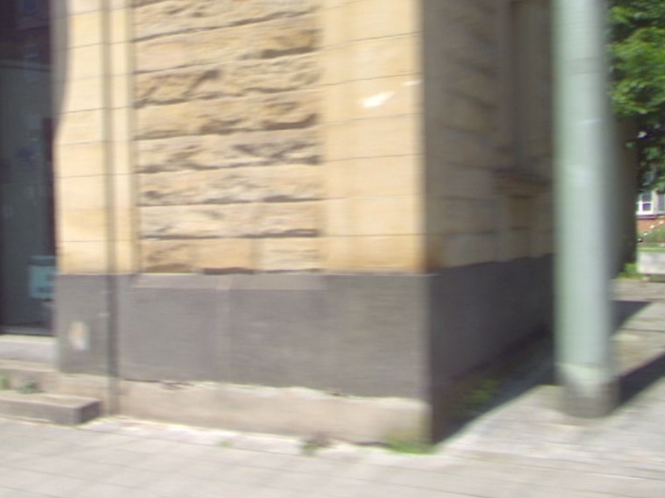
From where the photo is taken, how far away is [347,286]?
5.91 m

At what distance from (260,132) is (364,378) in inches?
68.4

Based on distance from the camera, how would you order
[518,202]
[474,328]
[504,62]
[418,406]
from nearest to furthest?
[418,406], [474,328], [504,62], [518,202]

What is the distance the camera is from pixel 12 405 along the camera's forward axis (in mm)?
6715

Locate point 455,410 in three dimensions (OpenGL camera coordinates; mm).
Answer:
(789, -1021, -6208)

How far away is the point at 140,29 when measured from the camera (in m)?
6.64

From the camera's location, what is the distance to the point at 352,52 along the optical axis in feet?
19.4

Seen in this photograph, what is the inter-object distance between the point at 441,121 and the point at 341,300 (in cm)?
127

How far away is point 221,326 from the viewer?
637cm

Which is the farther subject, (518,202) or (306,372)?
(518,202)

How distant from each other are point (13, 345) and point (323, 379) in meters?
2.99

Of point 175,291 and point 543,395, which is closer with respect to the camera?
point 175,291

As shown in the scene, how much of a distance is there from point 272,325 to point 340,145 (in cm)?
123

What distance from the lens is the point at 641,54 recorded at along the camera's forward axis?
60.8ft

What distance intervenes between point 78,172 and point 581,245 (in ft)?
11.9

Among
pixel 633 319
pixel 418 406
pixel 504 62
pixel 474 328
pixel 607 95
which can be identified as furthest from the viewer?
pixel 633 319

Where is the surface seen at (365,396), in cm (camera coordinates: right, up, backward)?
(19, -89, -587)

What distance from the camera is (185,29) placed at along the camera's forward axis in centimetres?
655

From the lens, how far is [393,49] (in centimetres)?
579

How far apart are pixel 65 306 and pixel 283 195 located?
1.96 metres

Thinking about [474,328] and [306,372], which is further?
[474,328]

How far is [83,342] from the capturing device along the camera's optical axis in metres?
6.81

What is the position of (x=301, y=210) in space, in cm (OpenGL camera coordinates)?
(-22, 25, -618)
